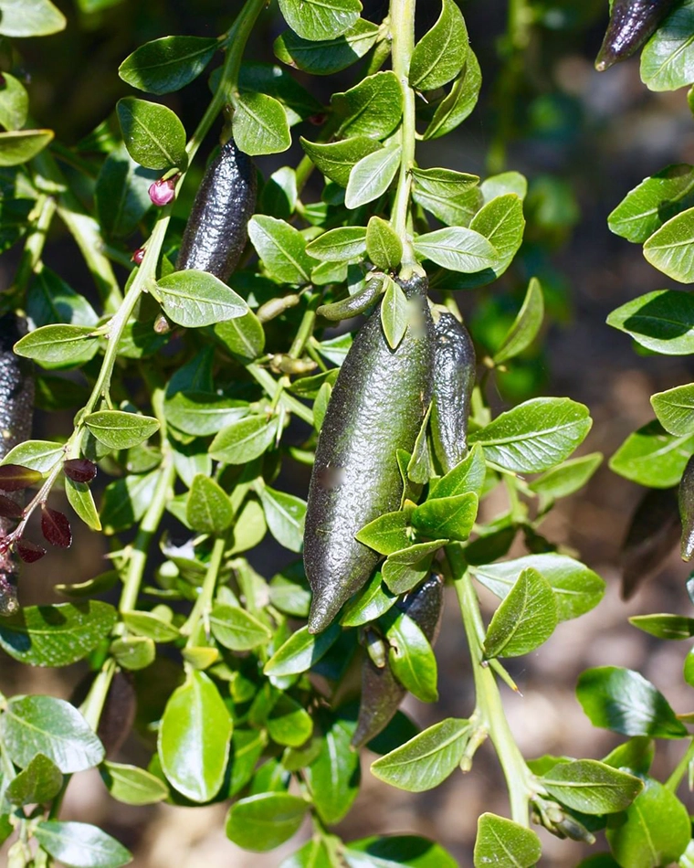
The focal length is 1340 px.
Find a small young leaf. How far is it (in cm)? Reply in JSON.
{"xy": [195, 738], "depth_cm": 31.5}
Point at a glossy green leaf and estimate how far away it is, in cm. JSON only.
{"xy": [558, 576], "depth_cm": 30.3}
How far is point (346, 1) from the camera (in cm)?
27.3
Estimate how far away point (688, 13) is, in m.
0.285
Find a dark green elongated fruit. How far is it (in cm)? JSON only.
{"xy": [364, 451], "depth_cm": 26.3}
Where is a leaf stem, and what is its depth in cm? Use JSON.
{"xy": [489, 695], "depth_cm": 28.7}
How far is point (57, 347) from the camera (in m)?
0.280
